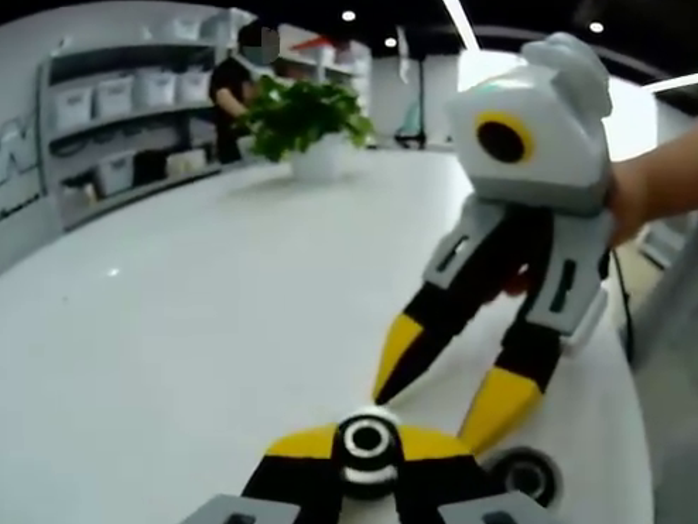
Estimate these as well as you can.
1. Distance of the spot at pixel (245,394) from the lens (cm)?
Around 15.7 cm
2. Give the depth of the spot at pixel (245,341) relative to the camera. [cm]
Around 20.2 cm
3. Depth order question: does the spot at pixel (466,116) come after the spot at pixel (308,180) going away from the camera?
No
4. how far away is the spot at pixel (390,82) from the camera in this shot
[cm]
Around 441.6 cm
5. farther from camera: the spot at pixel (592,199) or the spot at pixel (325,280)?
The spot at pixel (325,280)
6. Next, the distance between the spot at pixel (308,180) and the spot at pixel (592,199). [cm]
Around 72.4 cm
